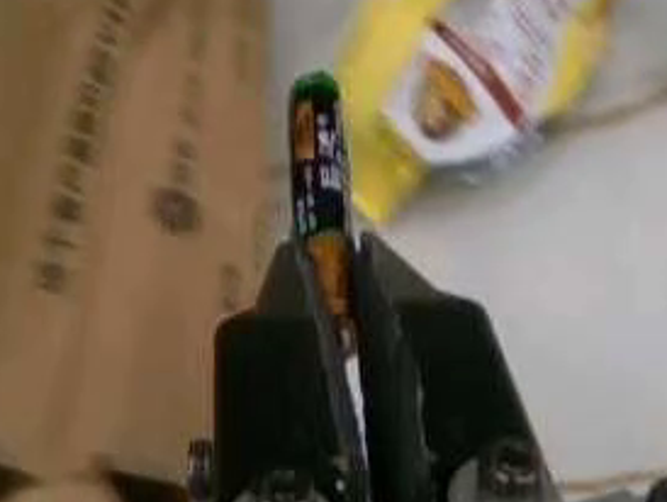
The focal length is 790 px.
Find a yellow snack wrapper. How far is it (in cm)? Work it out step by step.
Position in the image: (485, 8)
Opposite edges: (357, 16), (583, 92)
Span in pixels = sqrt((583 - 357)**2 + (92 - 16)**2) = 238 px
Physical span ~ 6.4 cm
Distance = focal length * physical span / span in pixels = 790 * 6.4 / 238 = 21.2 cm
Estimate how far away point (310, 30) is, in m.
0.268
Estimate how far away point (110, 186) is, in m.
0.202
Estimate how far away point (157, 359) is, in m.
0.170
